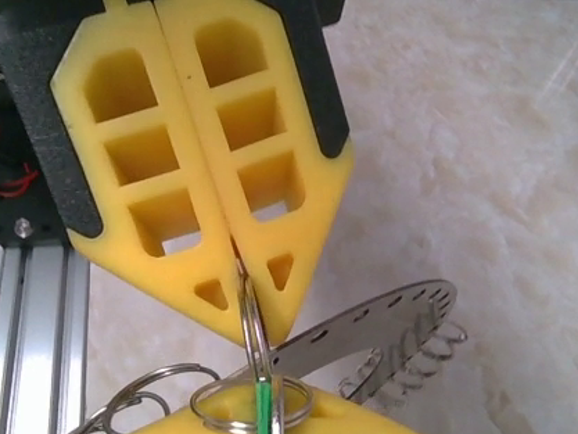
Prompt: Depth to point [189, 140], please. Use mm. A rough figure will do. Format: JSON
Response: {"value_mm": 89}

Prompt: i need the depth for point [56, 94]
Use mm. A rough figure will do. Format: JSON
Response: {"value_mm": 84}

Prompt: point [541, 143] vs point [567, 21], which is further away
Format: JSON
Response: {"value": "point [567, 21]"}

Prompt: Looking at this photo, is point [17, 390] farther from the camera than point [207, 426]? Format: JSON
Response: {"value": true}

